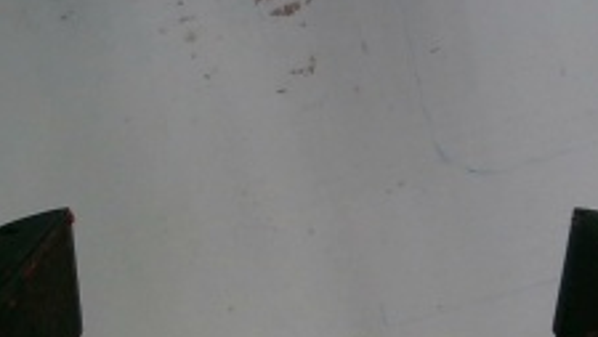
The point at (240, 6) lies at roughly 0.323 m from the camera.
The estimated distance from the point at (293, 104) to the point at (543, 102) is 0.142 m.
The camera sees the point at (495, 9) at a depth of 0.334 m.
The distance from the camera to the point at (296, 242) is 0.334 m.
